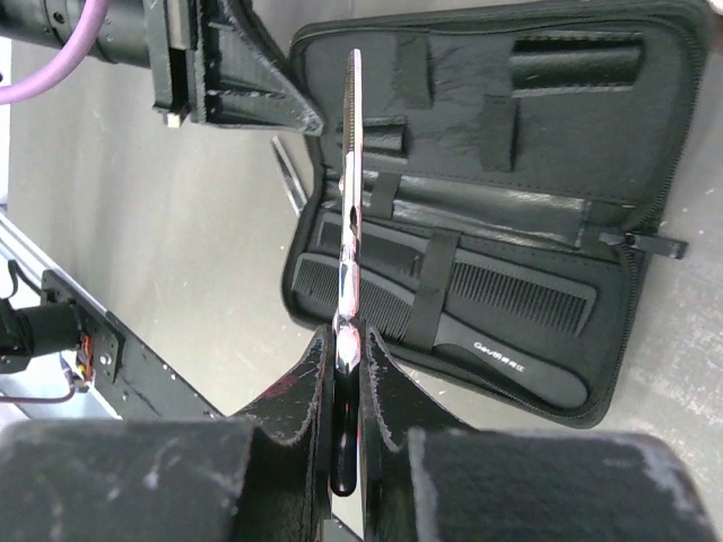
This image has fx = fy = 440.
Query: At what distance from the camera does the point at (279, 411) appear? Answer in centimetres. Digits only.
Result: 7.9
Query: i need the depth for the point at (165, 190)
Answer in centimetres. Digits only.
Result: 44.6
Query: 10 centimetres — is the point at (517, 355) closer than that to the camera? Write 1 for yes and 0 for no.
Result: 0
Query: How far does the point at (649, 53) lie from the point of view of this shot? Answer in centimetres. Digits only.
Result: 18.9
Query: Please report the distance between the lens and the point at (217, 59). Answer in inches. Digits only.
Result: 10.5
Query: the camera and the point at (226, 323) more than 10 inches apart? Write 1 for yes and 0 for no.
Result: 1
